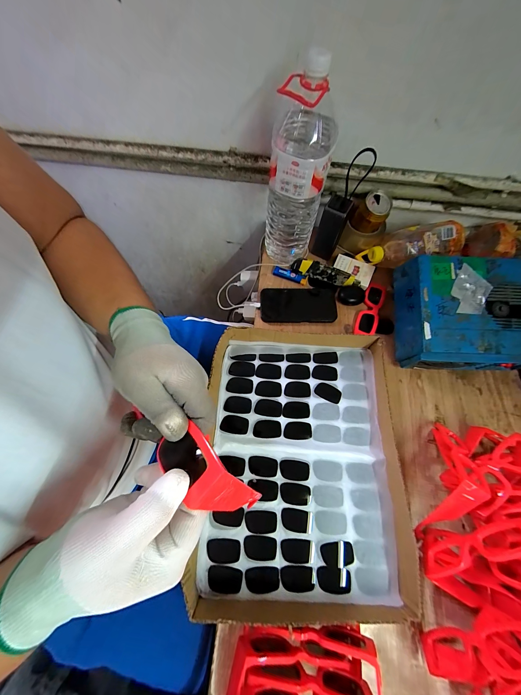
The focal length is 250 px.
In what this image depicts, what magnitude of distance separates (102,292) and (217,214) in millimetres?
515

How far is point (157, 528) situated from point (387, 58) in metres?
0.566

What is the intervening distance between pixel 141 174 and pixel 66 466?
23.74 inches

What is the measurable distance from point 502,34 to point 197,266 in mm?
779

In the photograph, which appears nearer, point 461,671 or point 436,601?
point 461,671

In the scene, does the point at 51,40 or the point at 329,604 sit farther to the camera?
the point at 51,40

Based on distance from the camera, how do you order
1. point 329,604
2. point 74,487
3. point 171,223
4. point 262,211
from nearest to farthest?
point 74,487
point 329,604
point 262,211
point 171,223

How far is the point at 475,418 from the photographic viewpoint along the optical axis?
1.578ft

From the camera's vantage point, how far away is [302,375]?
18.90 inches

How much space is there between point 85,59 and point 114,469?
672 mm

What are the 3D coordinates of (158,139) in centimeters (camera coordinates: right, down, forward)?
(-21.7, -44.5, 53.0)

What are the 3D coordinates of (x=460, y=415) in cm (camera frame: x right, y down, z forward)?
(38.8, 13.3, 48.2)

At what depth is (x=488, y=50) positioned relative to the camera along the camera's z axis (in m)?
0.308

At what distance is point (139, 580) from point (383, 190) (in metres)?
0.725

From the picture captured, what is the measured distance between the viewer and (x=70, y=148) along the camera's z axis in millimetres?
524

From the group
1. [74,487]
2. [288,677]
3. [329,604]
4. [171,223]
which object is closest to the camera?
[74,487]

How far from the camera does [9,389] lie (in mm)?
193

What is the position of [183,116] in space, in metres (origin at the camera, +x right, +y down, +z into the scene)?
(-0.151, -0.453, 0.487)

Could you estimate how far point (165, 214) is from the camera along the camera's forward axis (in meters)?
0.668

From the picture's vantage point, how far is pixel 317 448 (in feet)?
1.408

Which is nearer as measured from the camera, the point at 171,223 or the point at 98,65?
the point at 98,65

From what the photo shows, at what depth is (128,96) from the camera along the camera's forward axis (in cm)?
46.7

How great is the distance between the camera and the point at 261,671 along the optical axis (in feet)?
0.956
